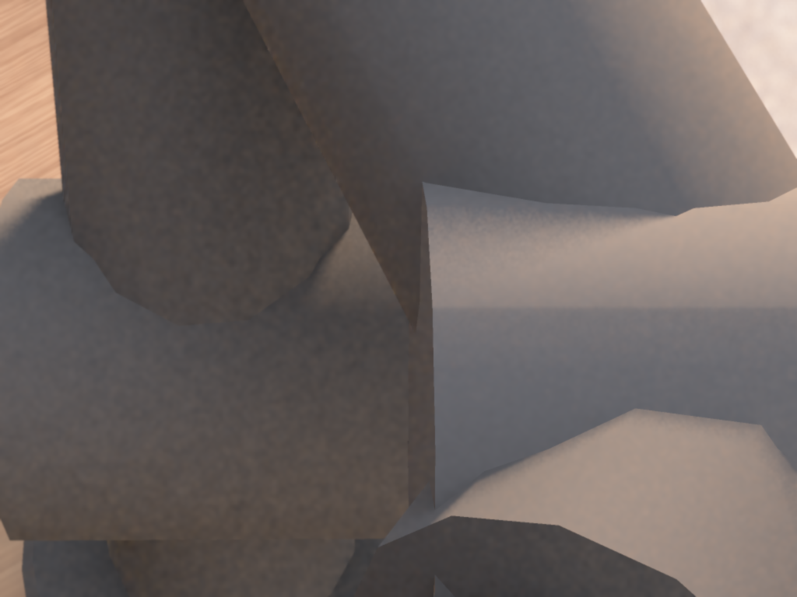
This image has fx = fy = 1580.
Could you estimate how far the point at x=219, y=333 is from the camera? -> 409 mm
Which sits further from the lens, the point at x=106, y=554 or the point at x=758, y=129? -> the point at x=106, y=554
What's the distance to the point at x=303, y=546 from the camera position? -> 473 mm
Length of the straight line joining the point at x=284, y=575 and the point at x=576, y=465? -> 253 mm
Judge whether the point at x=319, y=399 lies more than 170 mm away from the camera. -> yes
